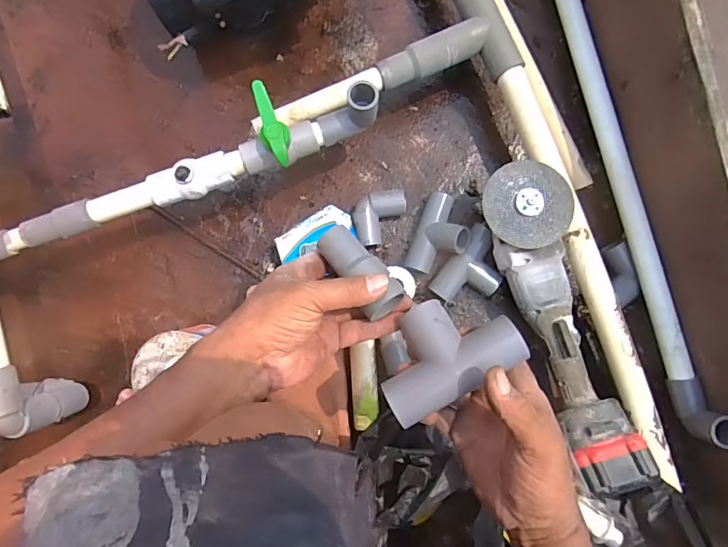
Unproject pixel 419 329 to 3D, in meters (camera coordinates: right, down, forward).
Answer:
(0.046, 0.046, 0.381)

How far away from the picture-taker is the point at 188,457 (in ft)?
0.602

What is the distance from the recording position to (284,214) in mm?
615

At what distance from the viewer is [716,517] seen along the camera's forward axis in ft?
1.721

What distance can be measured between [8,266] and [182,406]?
484 millimetres

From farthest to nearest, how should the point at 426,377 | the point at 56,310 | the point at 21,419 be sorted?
the point at 56,310, the point at 21,419, the point at 426,377

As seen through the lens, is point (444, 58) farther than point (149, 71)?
No

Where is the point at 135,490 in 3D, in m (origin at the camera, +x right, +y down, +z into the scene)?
(-0.078, 0.074, 0.159)

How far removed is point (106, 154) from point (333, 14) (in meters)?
0.363

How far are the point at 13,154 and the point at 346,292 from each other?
1.893 feet

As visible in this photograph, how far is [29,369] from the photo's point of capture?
2.063 ft

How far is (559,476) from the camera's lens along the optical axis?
0.330m

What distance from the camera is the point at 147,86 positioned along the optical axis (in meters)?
0.633

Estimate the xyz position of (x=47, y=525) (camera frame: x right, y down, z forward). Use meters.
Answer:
(-0.098, 0.078, 0.144)

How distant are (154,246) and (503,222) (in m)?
0.448

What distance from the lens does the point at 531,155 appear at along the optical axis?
0.533 metres

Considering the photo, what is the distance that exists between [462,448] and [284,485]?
23.4 cm

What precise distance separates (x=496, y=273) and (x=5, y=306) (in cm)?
64.4

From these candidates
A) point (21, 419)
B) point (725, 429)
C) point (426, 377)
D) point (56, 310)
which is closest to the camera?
point (426, 377)

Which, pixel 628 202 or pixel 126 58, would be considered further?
pixel 126 58

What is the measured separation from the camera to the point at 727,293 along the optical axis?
45.9 cm

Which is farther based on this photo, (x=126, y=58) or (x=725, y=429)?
(x=126, y=58)

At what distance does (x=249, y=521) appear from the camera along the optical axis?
17.3cm
